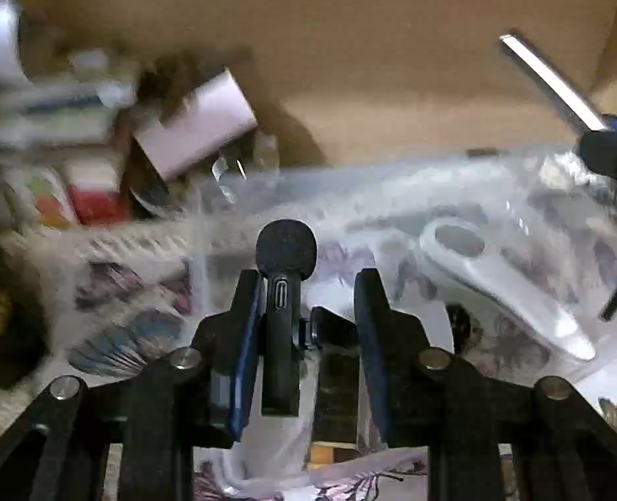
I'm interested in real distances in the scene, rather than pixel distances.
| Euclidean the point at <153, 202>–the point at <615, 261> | 38 cm. |
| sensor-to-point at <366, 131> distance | 36 cm. |
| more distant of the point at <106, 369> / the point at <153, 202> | The point at <153, 202>. |
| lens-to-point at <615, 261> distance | 29 cm. |
